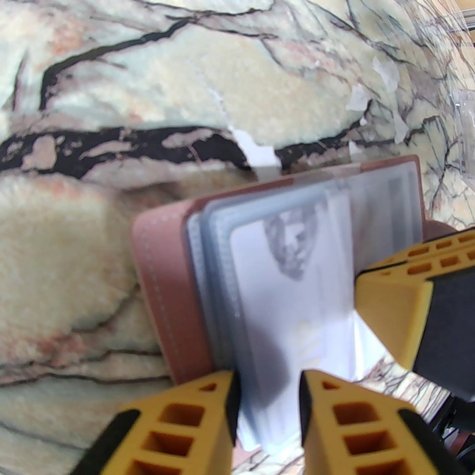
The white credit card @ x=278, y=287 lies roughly 2.9 cm from the fingertips.
